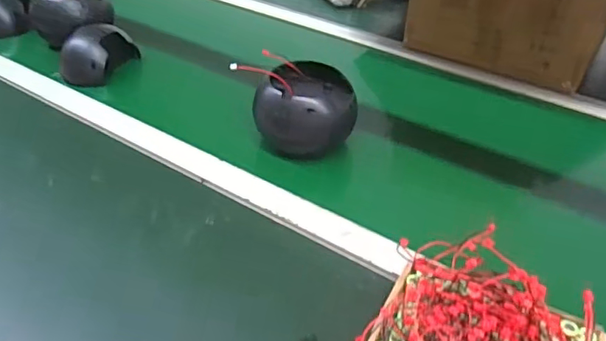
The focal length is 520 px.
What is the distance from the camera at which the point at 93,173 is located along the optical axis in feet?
2.064

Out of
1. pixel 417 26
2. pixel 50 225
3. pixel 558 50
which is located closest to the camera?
pixel 50 225

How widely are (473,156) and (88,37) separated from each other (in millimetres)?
696

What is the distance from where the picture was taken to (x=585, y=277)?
77.2 centimetres

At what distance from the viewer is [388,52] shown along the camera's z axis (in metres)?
0.978

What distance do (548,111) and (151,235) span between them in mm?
682

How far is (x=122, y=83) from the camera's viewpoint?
33.76 inches

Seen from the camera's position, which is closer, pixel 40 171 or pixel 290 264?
pixel 290 264

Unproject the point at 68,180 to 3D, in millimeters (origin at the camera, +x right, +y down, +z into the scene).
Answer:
(-281, 12, 621)

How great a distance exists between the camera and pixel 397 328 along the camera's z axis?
1.351 feet

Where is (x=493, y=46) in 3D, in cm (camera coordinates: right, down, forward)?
(30.8, -20.1, 83.5)

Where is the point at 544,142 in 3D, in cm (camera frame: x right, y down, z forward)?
(41.4, -4.7, 88.6)

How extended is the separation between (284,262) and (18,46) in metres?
0.735

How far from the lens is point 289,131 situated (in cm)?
63.4

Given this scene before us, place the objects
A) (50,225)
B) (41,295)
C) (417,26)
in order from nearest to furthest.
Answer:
(41,295)
(50,225)
(417,26)

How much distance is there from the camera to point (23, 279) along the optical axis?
19.81 inches

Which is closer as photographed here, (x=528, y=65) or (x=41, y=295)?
(x=41, y=295)

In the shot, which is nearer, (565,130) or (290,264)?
(290,264)

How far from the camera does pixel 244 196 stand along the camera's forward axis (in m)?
0.611

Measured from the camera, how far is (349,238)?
22.16 inches

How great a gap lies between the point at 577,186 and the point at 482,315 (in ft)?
1.906

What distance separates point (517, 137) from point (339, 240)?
0.508 meters

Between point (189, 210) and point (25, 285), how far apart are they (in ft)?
0.581
